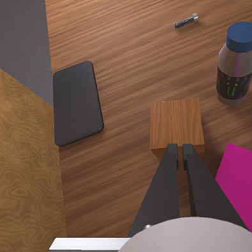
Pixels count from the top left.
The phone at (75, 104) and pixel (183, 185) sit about 20.7 cm from each other.
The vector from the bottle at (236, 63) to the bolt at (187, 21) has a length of 19.6 cm.
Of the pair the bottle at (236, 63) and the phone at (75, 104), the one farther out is the phone.
